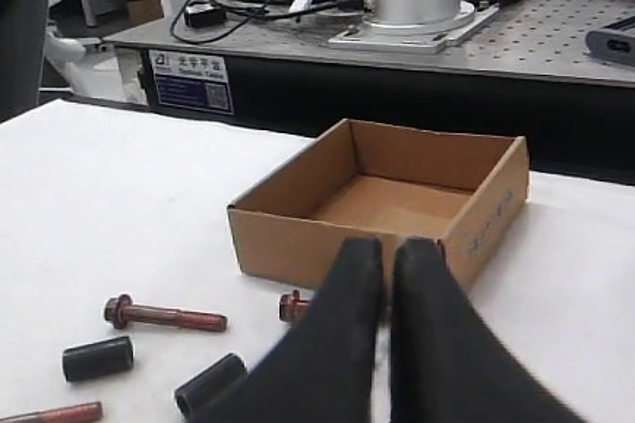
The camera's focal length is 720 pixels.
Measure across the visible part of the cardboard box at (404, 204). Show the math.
Actual size ≈ 20.1 cm
Edges: (233, 204), (523, 204)
Size in the image = 523 - 233 = 290 px
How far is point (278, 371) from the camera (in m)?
0.079
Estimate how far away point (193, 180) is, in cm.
62.4
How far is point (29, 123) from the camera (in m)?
0.815
